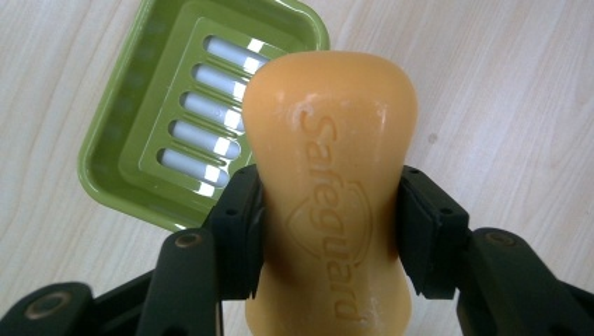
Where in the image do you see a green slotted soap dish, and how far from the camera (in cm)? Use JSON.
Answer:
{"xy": [160, 133], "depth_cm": 17.1}

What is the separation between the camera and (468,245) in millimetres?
69

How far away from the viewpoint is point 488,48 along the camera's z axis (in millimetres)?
192

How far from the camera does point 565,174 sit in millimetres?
197

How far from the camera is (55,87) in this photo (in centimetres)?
17.5

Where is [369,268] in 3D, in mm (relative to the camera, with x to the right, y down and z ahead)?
(19, 26, 79)

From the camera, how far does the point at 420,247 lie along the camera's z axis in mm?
75

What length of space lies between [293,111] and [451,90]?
15.8 cm

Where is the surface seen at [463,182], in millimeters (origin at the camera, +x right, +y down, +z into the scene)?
(106, 9, 193)

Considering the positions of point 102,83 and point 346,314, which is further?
point 102,83

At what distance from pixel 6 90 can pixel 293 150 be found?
0.196 metres

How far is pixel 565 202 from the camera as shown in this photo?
197 mm

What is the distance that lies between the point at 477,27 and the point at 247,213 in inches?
7.87

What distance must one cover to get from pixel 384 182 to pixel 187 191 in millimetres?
130

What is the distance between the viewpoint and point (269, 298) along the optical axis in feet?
0.281

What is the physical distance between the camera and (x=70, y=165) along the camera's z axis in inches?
6.96

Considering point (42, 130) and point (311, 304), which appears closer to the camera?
point (311, 304)
